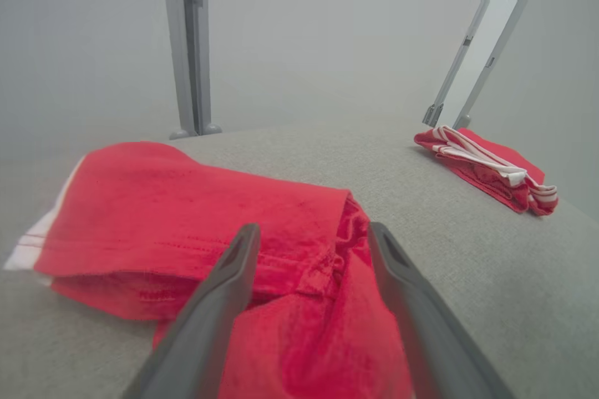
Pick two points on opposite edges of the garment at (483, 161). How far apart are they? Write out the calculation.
True size ≈ 17.7 cm
Edges: (431, 129), (556, 206)
Size in the image = √((556 − 431)² + (206 − 129)²) = 147 px
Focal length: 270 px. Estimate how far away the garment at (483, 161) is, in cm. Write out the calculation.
Distance = focal length × true size / size in the image = 270 × 17.7 / 147 = 32.5 cm
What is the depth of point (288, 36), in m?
0.601
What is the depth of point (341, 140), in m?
0.386
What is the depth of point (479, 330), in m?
0.196
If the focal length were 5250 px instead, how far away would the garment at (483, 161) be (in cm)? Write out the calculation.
Distance = focal length × true size / size in the image = 5250 × 17.7 / 147 = 632.1 cm
